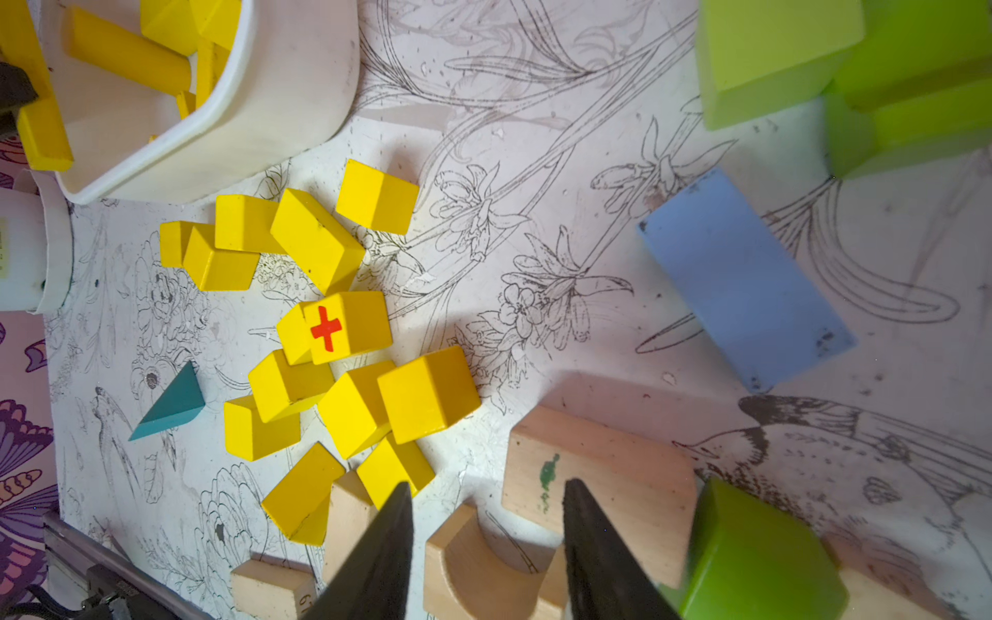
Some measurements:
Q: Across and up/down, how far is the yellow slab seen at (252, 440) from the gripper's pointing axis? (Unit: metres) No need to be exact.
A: left 0.14 m, down 0.07 m
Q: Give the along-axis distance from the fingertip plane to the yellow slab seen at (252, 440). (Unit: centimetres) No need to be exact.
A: 9 cm
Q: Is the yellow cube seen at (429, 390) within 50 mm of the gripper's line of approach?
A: yes
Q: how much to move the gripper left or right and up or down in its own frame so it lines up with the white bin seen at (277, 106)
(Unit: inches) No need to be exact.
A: left 4 in, up 4 in
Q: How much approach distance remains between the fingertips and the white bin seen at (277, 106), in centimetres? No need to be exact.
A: 12 cm
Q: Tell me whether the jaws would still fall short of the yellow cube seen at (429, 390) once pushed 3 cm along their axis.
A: yes
